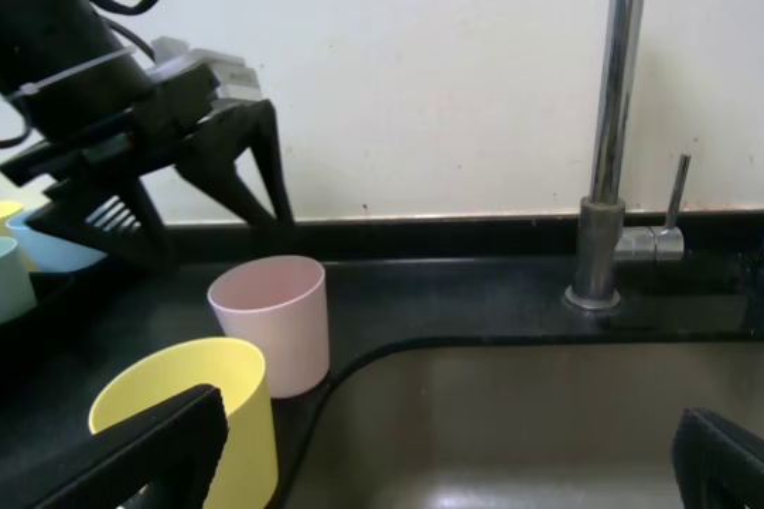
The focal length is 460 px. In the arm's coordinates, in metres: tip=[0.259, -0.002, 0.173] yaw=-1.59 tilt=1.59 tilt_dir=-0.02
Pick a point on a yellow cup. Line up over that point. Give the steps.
Yellow cup: pixel (249, 446)
Where the gripper would land: below the image
Error right in the image: about -0.106 m
Error up in the image: about 0.083 m
Image right, in the arm's axes = (cos(yaw), sin(yaw)) = (cos(-1.59), sin(-1.59)) = (-0.019, -1.000)
Image up, in the arm's axes = (-sin(yaw), cos(yaw)) = (1.000, -0.019)
Move = error right * image right + error up * image up = -0.106 * (-0.019, -1.000) + 0.083 * (1.000, -0.019) = (0.085, 0.104) m
Target = tip + move = (0.259, -0.002) + (0.085, 0.104) = (0.344, 0.102) m
Length of the move = sqrt(0.085^2 + 0.104^2) = 0.134 m
Already lined up (within 0.02 m)? 0.134 >= 0.02, so no
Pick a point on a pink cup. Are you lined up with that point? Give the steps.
Pink cup: pixel (275, 332)
Where the gripper would land: below the image
Error right in the image: about -0.120 m
Error up in the image: about 0.167 m
Image right, in the arm's axes = (cos(yaw), sin(yaw)) = (cos(-1.59), sin(-1.59)) = (-0.019, -1.000)
Image up, in the arm's axes = (-sin(yaw), cos(yaw)) = (1.000, -0.019)
Move = error right * image right + error up * image up = -0.120 * (-0.019, -1.000) + 0.167 * (1.000, -0.019) = (0.169, 0.117) m
Target = tip + move = (0.259, -0.002) + (0.169, 0.117) = (0.428, 0.115) m
Length of the move = sqrt(0.169^2 + 0.117^2) = 0.206 m
Lined up (within 0.02 m)? 0.206 >= 0.02, so no
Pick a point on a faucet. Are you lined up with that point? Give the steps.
Faucet: pixel (609, 156)
Where the gripper would land: below the image
Error right in the image: about 0.119 m
Error up in the image: about 0.293 m
Image right, in the arm's axes = (cos(yaw), sin(yaw)) = (cos(-1.59), sin(-1.59)) = (-0.019, -1.000)
Image up, in the arm's axes = (-sin(yaw), cos(yaw)) = (1.000, -0.019)
Move = error right * image right + error up * image up = 0.119 * (-0.019, -1.000) + 0.293 * (1.000, -0.019) = (0.291, -0.125) m
Target = tip + move = (0.259, -0.002) + (0.291, -0.125) = (0.550, -0.127) m
Length of the move = sqrt(0.291^2 + (-0.125)^2) = 0.317 m
Lined up (within 0.02 m)? 0.317 >= 0.02, so no
